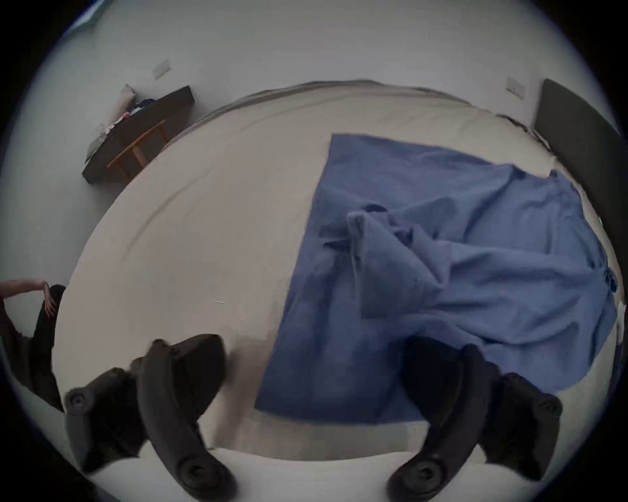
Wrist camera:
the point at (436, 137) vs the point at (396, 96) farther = point at (396, 96)
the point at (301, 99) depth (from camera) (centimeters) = 39.5
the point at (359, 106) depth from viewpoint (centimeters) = 30.4
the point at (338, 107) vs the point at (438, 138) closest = point at (438, 138)
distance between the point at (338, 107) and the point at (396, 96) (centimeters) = 24.9
